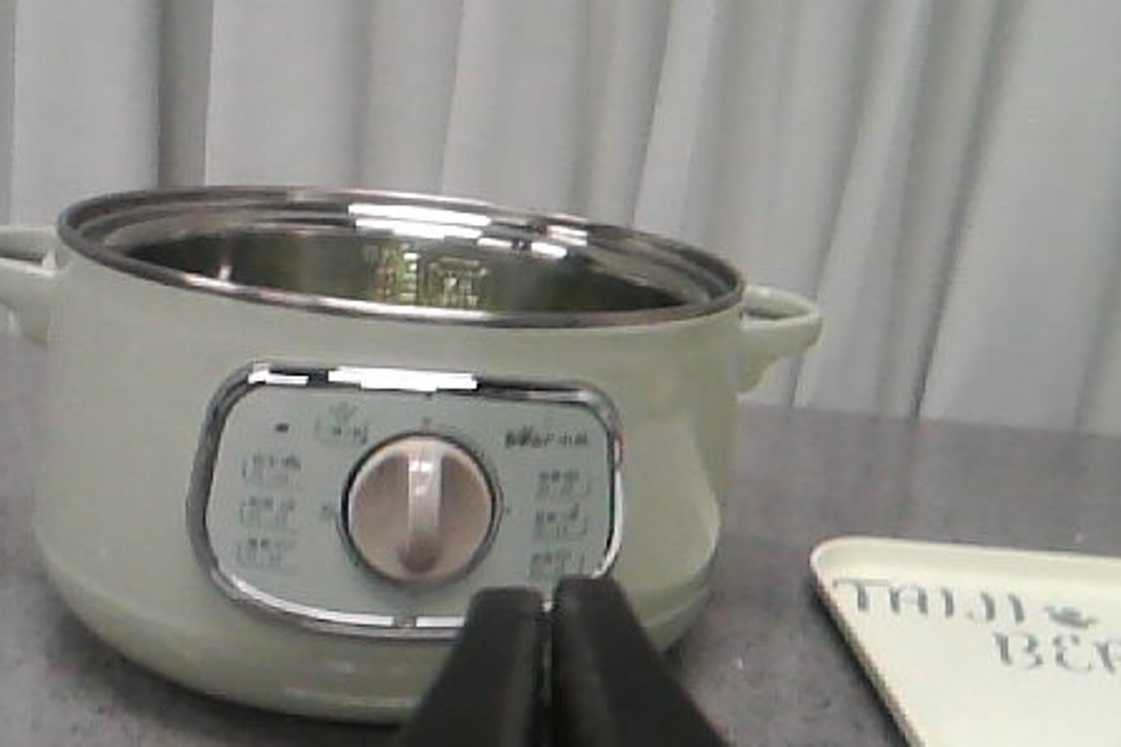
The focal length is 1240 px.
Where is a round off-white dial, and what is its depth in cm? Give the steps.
Position in the image: (420, 500)
Edges: (366, 564), (472, 457)
Size in the image = √((472 − 366)² + (564 − 457)²) = 151 px
Physical size ≈ 4.0 cm
Distance from the camera = focal length × physical size / size in the image = 1240 × 4.0 / 151 = 32.8 cm
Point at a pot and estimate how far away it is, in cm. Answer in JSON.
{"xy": [334, 412], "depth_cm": 32.9}
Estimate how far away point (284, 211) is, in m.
0.523
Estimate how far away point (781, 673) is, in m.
0.448
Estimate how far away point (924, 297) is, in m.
0.812
